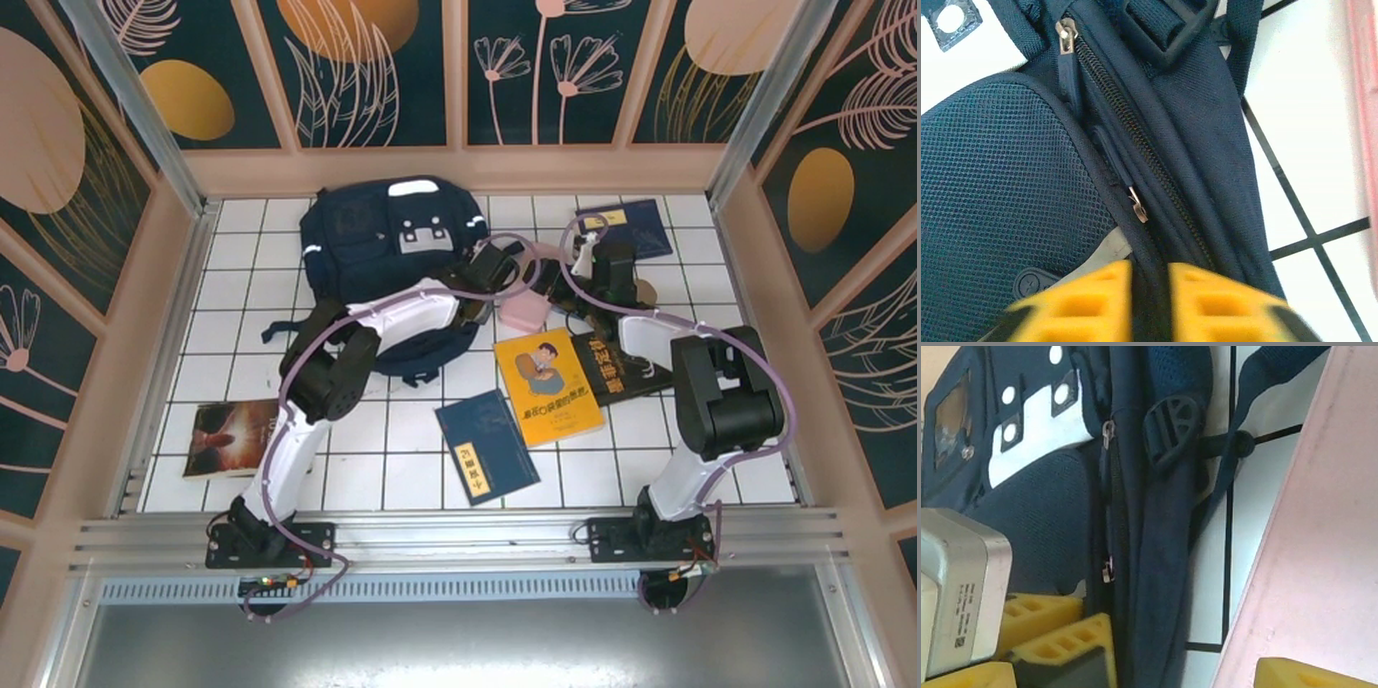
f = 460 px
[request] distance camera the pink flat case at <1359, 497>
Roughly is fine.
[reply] 15 centimetres
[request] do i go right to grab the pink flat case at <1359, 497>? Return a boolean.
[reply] True
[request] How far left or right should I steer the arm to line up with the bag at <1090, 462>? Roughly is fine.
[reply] Left: 2 centimetres
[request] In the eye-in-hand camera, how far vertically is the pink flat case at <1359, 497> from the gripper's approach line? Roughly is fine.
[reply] Up: 1 centimetre
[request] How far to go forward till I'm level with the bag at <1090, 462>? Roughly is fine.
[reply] 18 centimetres
